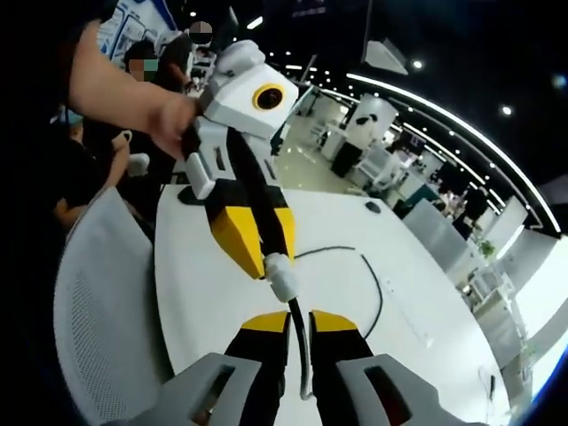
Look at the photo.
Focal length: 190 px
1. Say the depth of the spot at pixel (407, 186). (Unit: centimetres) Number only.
465.8
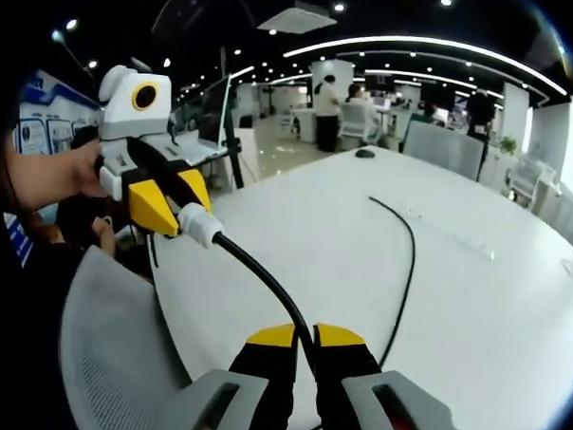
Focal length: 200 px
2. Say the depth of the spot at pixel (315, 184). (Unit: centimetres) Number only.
64.7
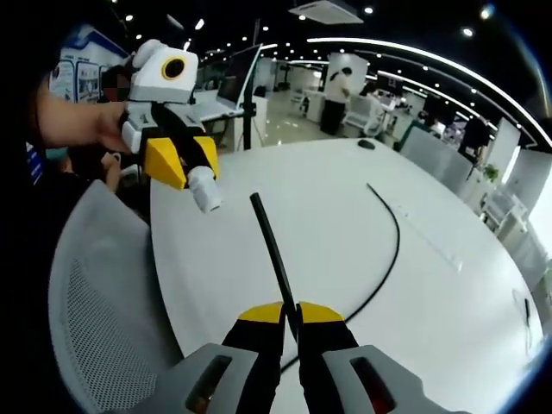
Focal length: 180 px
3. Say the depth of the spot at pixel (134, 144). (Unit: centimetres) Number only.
10.2
